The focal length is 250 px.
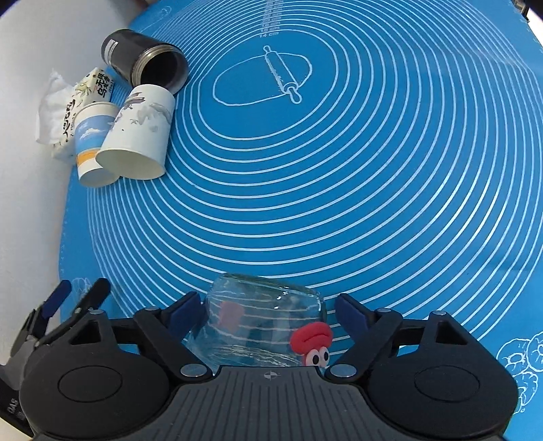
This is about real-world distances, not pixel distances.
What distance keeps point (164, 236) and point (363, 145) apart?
0.180 metres

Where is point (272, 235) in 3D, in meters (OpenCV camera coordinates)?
(0.000, -0.002, 0.178)

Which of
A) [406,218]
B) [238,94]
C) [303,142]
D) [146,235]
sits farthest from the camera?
[146,235]

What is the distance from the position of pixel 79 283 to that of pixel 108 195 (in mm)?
135

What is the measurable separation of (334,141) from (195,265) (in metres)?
0.143

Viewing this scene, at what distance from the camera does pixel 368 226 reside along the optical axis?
0.155 metres

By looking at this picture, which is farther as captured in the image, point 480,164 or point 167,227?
point 167,227

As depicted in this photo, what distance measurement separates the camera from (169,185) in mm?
219

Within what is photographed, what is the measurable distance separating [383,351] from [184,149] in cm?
22.3

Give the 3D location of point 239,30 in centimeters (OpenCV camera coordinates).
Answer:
(-3.7, -23.4, 21.2)

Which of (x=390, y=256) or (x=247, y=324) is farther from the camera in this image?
(x=390, y=256)

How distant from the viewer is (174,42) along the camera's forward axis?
0.252 m

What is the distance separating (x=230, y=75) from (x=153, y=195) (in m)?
0.139

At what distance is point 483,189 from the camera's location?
4.95 inches

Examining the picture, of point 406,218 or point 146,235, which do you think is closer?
point 406,218

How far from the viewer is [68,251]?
0.293m

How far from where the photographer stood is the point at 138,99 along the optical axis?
17.9 cm

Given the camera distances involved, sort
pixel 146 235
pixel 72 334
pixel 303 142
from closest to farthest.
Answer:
pixel 72 334, pixel 303 142, pixel 146 235

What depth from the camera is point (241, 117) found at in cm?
19.6

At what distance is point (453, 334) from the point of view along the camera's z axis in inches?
2.77

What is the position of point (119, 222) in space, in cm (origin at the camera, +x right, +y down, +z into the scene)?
(-16.8, -1.8, 24.3)

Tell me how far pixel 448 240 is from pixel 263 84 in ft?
0.624

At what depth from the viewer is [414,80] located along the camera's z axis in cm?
14.6
